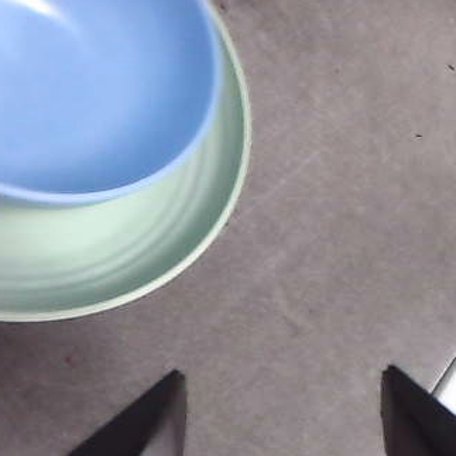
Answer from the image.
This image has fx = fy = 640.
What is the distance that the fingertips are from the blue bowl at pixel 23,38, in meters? 0.227
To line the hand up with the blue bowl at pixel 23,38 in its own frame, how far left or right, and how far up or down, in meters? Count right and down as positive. -0.116, -0.052
